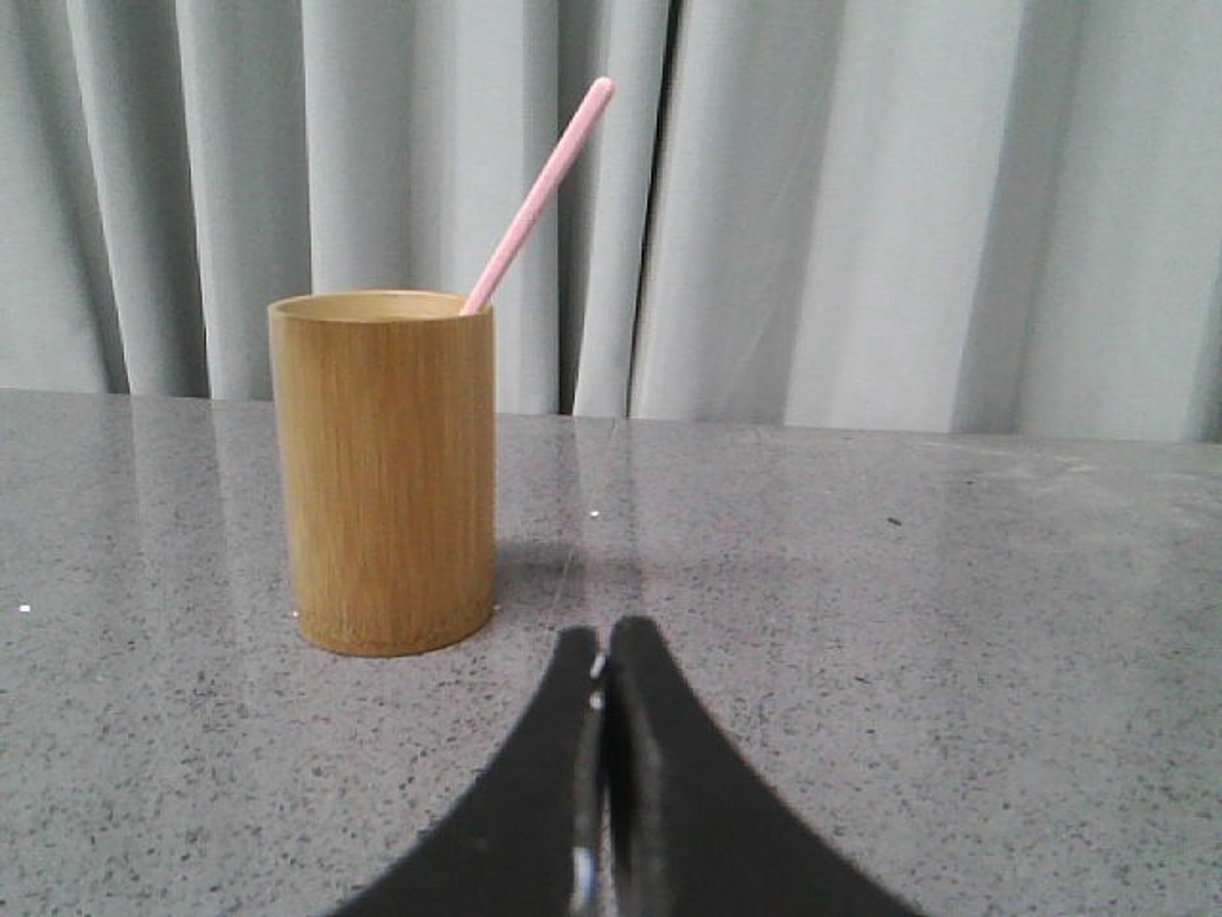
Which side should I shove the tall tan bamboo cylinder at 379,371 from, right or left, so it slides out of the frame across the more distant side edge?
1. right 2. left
2
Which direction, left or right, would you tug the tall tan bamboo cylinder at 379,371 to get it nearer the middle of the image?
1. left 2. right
2
